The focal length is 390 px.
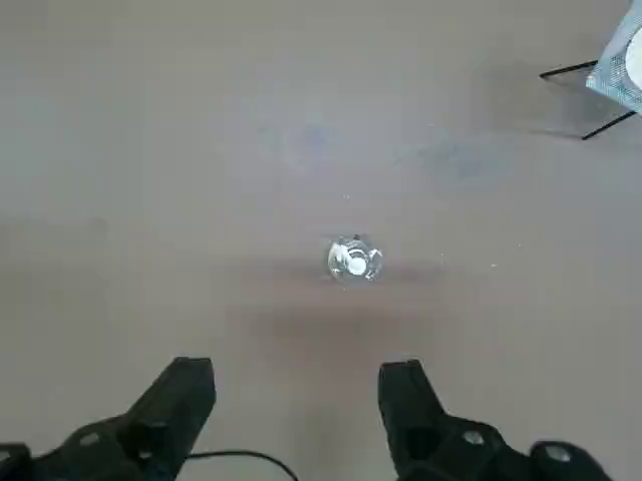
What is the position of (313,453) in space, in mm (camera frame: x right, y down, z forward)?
(-18, 352, 649)

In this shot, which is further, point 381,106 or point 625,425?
point 625,425

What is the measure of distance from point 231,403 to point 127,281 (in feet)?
0.851

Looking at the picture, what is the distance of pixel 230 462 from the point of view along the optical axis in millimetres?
654

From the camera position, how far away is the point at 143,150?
58.5 centimetres

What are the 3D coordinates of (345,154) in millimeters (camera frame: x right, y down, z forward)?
(32, -135, 584)

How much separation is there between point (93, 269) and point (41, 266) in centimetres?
8.3

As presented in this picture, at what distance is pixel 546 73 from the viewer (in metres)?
0.565

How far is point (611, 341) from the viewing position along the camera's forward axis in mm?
622

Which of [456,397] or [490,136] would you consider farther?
[456,397]

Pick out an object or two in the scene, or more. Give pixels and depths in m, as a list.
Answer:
- tripod (624, 72): 0.446 m
- alcohol lamp (354, 259): 0.515 m

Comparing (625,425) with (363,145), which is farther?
(625,425)

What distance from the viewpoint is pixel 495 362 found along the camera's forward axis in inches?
24.69

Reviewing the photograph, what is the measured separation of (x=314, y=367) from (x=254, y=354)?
100mm

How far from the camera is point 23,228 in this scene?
602 millimetres

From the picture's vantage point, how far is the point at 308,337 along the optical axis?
62.3cm

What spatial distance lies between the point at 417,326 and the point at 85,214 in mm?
550

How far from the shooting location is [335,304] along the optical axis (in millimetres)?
615
